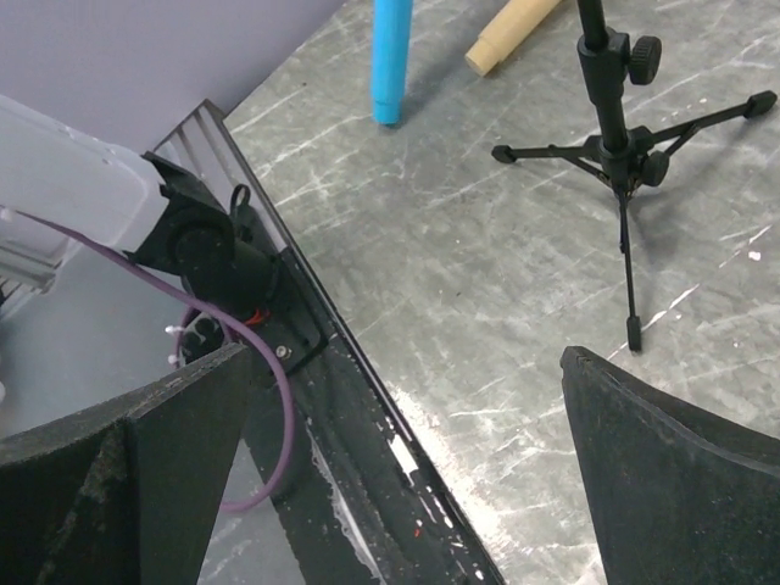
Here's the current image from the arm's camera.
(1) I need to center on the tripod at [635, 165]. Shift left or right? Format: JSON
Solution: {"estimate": "right"}
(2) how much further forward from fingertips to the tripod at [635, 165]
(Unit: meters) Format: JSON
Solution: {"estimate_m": 0.186}
